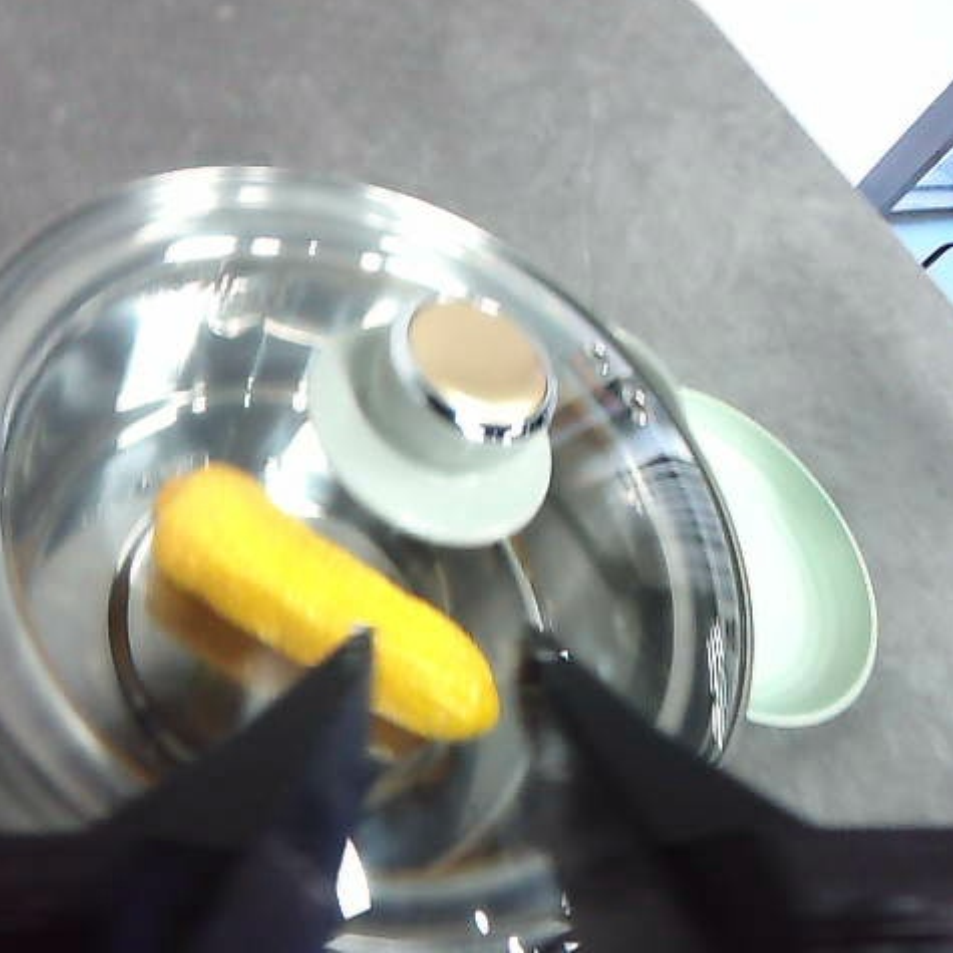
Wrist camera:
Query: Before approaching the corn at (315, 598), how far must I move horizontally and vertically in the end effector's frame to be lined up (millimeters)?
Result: 42 millimeters left, then 68 millimeters down
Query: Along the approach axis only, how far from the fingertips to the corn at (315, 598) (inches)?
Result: approx. 5.7 inches
